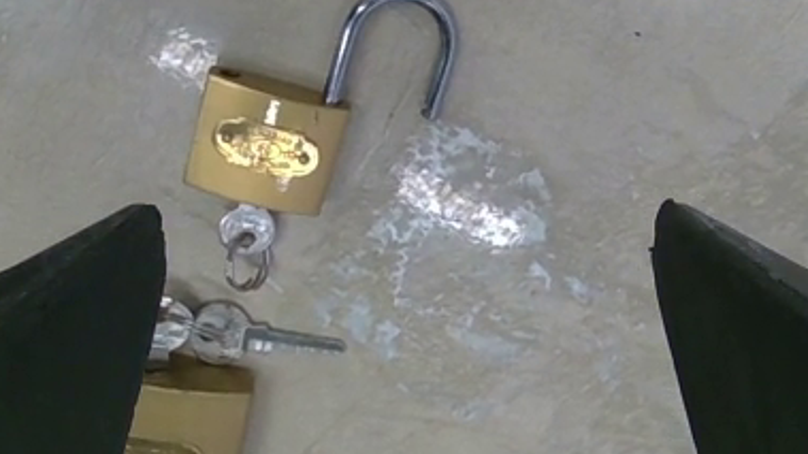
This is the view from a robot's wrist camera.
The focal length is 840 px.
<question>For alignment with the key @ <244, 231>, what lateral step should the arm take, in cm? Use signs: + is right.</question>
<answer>-4.5</answer>
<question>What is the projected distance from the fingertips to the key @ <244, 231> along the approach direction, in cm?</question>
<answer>4.2</answer>
